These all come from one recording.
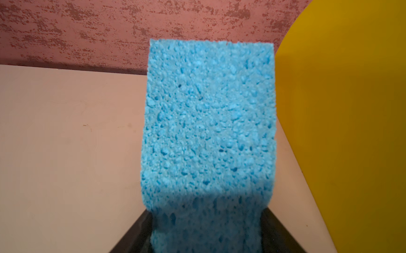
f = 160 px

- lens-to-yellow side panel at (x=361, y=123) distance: 0.098 metres
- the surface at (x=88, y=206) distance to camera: 0.112 metres
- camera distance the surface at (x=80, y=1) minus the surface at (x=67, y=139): 0.115 metres
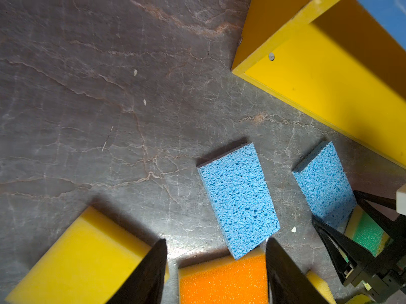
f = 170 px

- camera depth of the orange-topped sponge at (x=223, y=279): 0.201 metres
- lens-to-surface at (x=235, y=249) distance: 0.210 metres
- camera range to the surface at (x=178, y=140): 0.199 metres
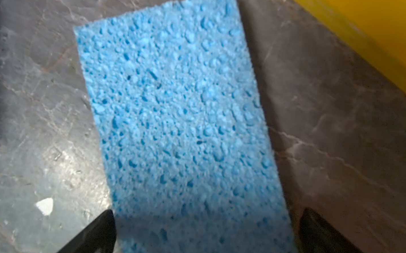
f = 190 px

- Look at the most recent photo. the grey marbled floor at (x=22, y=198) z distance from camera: 0.103 metres
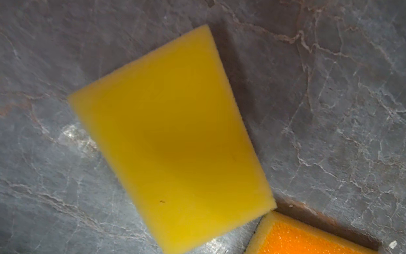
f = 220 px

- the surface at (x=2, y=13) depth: 0.117 metres
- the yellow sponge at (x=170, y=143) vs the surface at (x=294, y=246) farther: the surface at (x=294, y=246)
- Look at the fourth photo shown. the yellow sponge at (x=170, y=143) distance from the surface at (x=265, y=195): 0.059 metres
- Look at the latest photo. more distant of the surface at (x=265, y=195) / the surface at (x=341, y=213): the surface at (x=341, y=213)
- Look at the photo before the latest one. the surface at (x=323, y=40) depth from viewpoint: 0.102 metres
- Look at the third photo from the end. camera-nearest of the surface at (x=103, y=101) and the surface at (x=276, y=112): the surface at (x=103, y=101)
